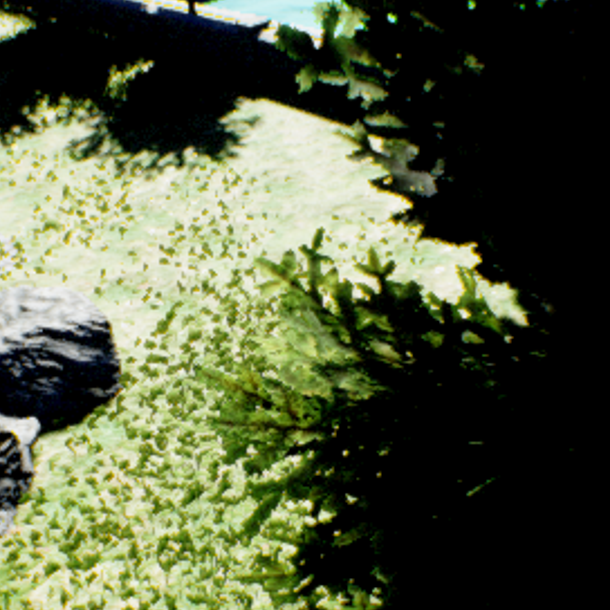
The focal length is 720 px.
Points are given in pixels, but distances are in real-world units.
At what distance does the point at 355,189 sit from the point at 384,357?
6.92m

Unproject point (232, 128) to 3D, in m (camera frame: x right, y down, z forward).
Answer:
(-1.25, -2.78, 11.99)

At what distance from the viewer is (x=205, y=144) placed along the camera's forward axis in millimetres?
11539

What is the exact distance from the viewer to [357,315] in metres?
4.48

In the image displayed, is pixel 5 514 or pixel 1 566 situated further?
pixel 5 514

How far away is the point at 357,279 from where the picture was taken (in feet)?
26.5

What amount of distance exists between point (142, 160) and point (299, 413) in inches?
366

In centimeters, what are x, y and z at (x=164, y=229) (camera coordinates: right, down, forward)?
(-185, -93, 931)

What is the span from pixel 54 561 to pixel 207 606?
4.17ft

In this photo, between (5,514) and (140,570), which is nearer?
(140,570)

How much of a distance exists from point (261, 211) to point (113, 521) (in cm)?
517

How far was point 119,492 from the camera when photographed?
5.56 m

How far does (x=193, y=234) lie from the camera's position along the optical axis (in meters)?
9.09

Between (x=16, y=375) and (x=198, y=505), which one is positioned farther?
(x=16, y=375)

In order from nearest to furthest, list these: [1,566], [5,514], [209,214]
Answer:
[1,566] → [5,514] → [209,214]

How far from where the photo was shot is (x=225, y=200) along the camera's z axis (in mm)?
9879

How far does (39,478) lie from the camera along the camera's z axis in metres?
5.77

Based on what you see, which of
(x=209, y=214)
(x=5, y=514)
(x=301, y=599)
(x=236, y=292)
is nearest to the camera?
(x=301, y=599)

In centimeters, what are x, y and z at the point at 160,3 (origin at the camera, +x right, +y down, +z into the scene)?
(-388, -772, 1947)

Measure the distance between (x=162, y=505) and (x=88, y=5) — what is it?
1533 cm

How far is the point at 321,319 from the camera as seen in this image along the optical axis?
455cm

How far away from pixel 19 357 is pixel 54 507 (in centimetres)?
153

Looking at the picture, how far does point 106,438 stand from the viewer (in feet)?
20.2
